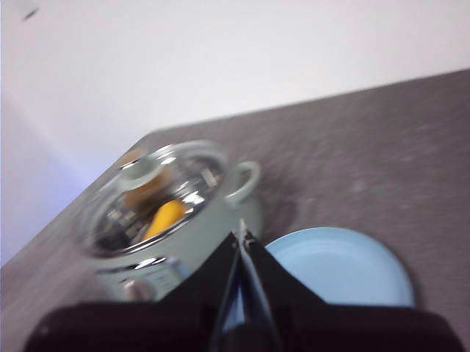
1. Left or right: which way must the jaws travel to line up with the yellow corn?
Left.
2. How far ahead of the fingertips is the yellow corn, measured along the gripper's pointing direction? Measure in inches.
Around 12.8 inches.
